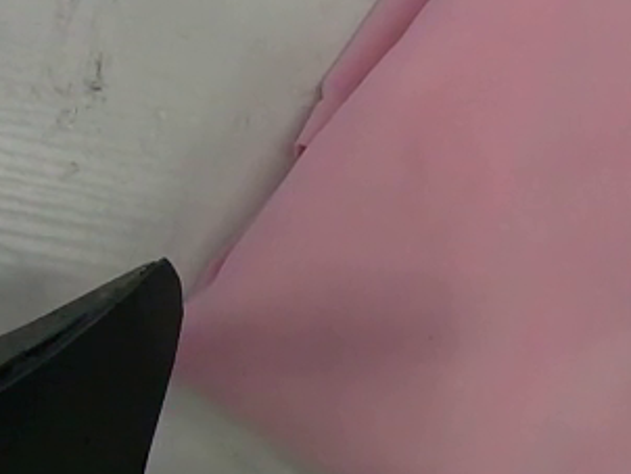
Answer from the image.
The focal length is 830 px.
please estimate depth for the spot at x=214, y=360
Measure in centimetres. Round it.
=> 22 cm
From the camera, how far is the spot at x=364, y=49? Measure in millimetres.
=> 245 mm
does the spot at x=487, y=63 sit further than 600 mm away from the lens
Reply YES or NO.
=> NO
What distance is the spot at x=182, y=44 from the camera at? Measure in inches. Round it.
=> 9 in
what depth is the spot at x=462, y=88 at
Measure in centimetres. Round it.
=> 25 cm
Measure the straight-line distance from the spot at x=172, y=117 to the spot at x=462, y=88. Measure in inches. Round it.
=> 3 in
